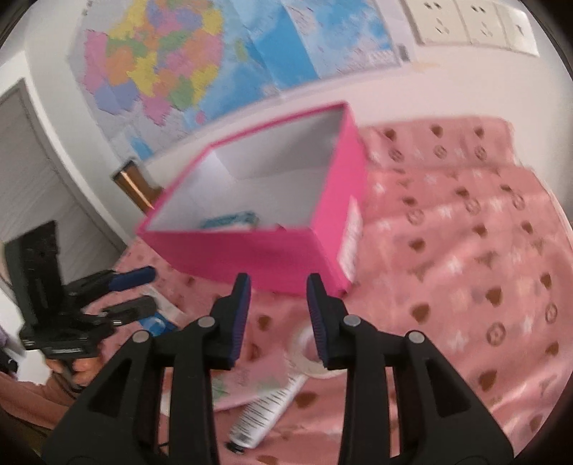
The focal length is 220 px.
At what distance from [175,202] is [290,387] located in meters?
0.331

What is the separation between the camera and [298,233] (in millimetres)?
138

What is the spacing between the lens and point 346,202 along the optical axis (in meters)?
0.197

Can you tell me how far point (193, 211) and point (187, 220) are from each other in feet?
0.072

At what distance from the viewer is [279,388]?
5.06 inches

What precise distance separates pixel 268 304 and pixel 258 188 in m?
0.245

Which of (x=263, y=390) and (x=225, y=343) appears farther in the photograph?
(x=263, y=390)

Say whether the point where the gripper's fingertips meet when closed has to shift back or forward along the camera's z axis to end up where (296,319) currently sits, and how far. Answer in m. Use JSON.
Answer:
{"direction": "forward", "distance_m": 0.074}

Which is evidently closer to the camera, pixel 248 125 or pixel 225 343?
pixel 225 343

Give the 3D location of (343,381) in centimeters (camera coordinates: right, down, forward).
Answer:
(5.3, 12.7, 14.0)

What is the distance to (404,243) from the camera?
208 millimetres

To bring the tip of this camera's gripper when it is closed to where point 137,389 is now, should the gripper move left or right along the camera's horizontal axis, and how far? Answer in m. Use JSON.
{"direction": "left", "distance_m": 0.040}

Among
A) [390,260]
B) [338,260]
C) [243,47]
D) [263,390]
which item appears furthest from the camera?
[243,47]

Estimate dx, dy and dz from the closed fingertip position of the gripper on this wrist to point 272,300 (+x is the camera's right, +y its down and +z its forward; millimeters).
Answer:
(-7, 48, 104)

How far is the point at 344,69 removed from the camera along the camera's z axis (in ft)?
0.870

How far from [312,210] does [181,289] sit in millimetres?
233

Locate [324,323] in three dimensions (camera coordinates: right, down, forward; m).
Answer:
(0.018, 0.039, 0.079)

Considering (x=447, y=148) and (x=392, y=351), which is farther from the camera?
(x=447, y=148)

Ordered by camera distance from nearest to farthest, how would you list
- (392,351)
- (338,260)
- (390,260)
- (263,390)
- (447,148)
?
1. (392,351)
2. (263,390)
3. (338,260)
4. (390,260)
5. (447,148)

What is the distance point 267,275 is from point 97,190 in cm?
142.3

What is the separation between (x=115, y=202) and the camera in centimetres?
104.4

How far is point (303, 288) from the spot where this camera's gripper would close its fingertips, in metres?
0.084

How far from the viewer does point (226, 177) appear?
0.464 metres

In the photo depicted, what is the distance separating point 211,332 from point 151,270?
17.0 centimetres

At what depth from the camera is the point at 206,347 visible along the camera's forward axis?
64 millimetres

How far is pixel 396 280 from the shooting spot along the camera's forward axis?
0.589ft

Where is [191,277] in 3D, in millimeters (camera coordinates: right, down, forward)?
(-137, 83, 326)
